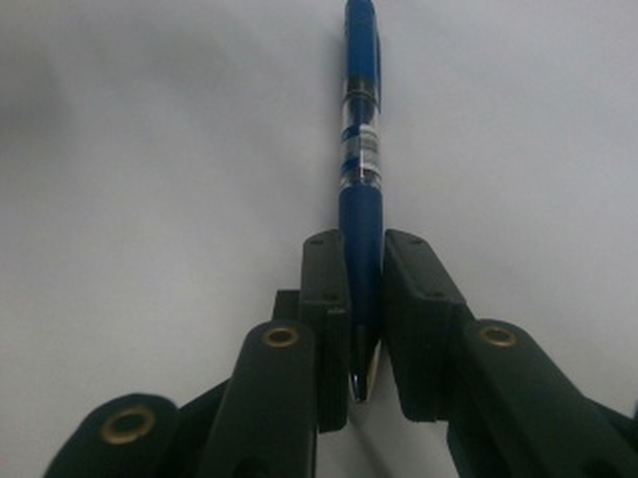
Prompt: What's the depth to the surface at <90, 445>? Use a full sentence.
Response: The image puts the surface at <90, 445> at a depth of 0.051 m.

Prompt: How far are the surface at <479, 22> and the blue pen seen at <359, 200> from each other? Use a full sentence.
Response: The blue pen seen at <359, 200> lies at a distance from the surface at <479, 22> of about 0.119 m.

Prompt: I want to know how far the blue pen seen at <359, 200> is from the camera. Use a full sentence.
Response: The depth at the blue pen seen at <359, 200> is 0.099 m.

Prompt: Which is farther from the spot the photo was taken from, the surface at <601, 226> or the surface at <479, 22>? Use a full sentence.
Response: Measured from the camera, the farther of the surface at <601, 226> and the surface at <479, 22> is the surface at <479, 22>.

